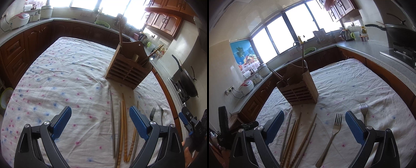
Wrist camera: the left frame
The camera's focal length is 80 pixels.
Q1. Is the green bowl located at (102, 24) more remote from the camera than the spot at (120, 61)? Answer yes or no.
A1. Yes

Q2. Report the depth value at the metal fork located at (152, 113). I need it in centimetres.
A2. 27.5

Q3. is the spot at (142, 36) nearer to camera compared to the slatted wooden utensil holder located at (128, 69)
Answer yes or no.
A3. No

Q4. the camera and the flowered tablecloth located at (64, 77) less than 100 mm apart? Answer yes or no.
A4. No

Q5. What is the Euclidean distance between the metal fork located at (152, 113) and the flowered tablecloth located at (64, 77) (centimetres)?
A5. 37.8

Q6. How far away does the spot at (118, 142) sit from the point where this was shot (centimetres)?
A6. 16.8

